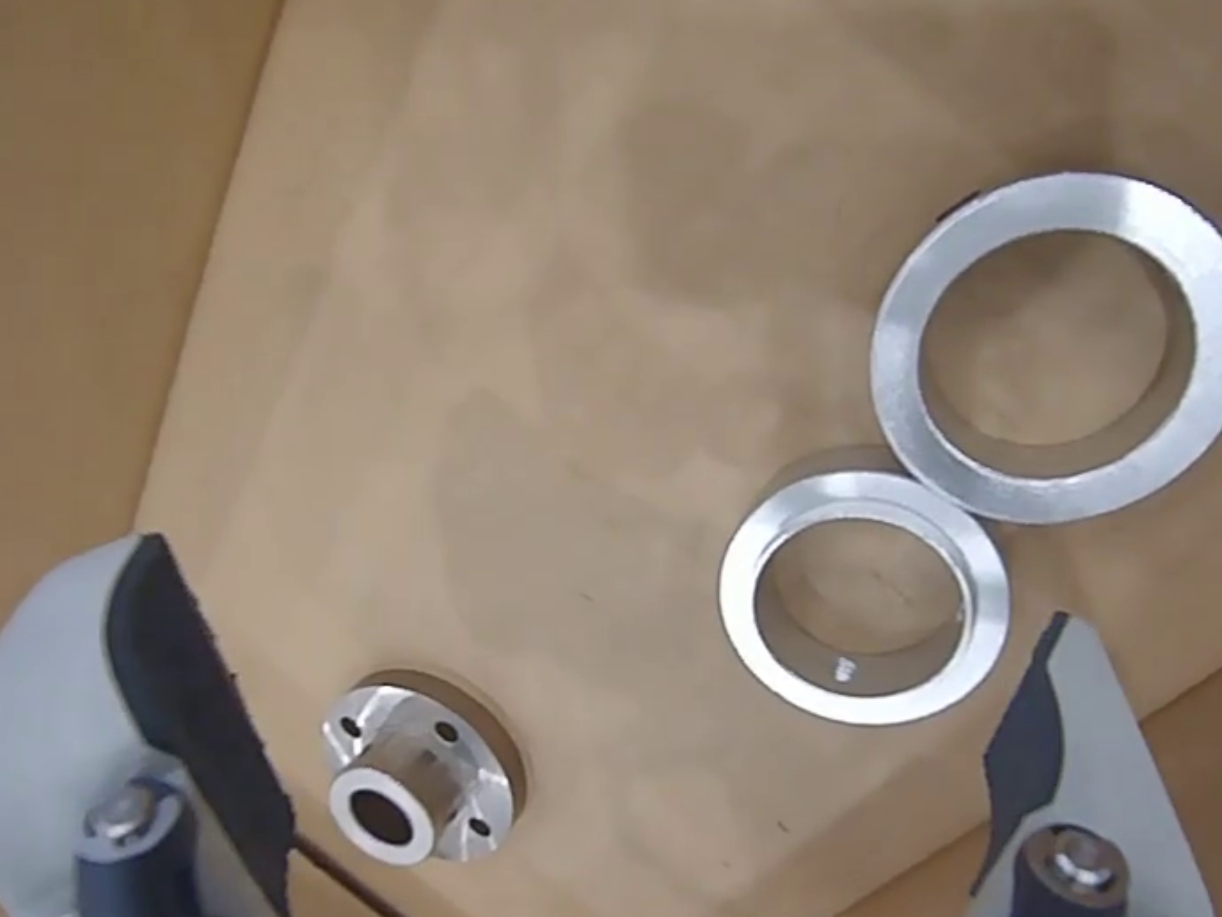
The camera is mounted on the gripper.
Q: width check, the flanged metal hub vs 70 mm: is it wider
[A] No [B] Yes
A: A
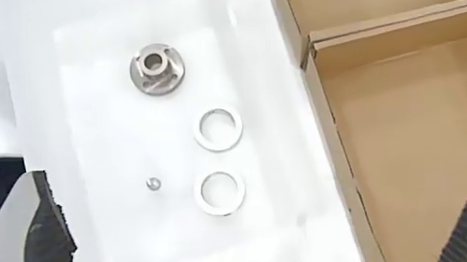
Q: width check, the metal flanged hub vs 30 mm: is it wider
[A] Yes [B] No
A: A
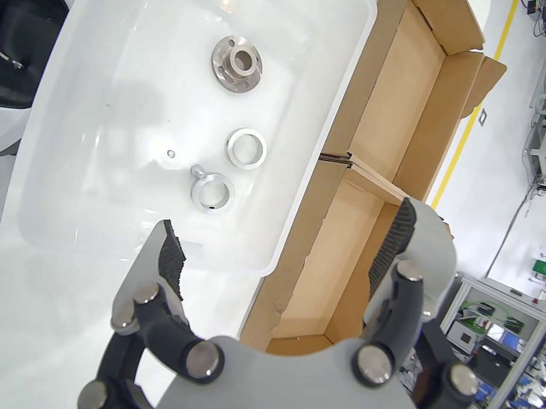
Q: width check, the metal flange vs 120 mm: is it wider
[A] No [B] Yes
A: A
